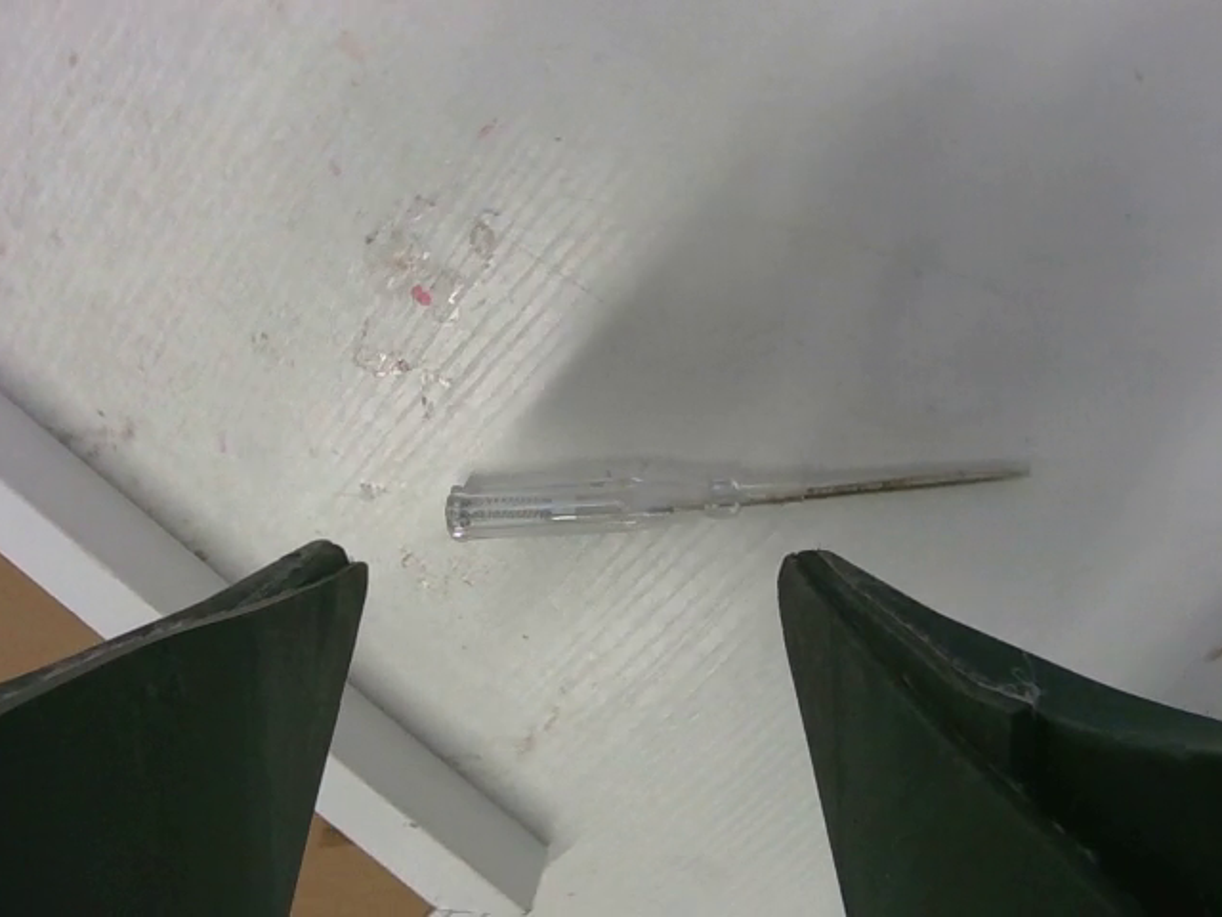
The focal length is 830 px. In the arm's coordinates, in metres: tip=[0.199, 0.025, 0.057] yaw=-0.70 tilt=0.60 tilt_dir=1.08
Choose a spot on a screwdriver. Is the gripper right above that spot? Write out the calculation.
Screwdriver: at (503, 507)
Spot straight below the gripper: (603, 466)
Error right in the picture ≈ -0.025 m
Error up in the picture ≈ -0.012 m
Picture right, in the arm's axes = (cos(yaw), sin(yaw)) = (cos(-0.70), sin(-0.70)) = (0.765, -0.644)
Picture up, in the arm's axes = (-sin(yaw), cos(yaw)) = (0.644, 0.765)
Move = error right × picture right + error up × picture up = -0.025 × (0.765, -0.644) + (-0.012) × (0.644, 0.765) = (-0.027, 0.007) m
New position = tip + move = (0.199, 0.025) + (-0.027, 0.007) = (0.172, 0.032) m
Distance to move = √((-0.027)² + 0.007²) = 0.028 m
Lined up (within 0.02 m)? 0.028 ≥ 0.02, so no
